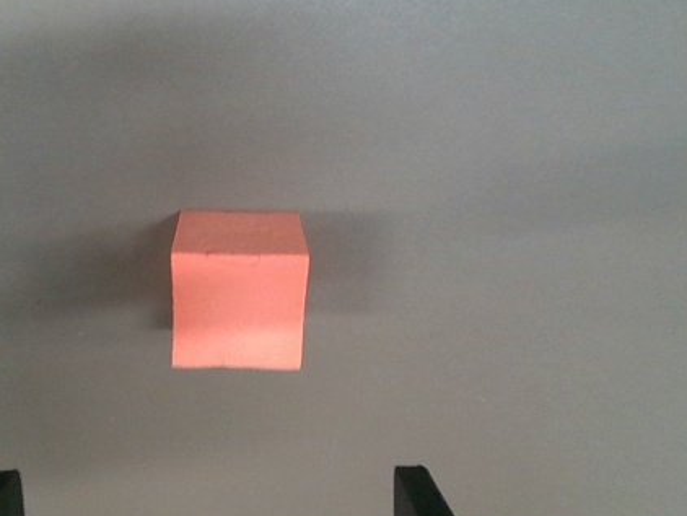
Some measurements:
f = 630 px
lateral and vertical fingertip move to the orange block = 0.006 meters right and 0.039 meters up
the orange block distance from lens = 0.288 meters
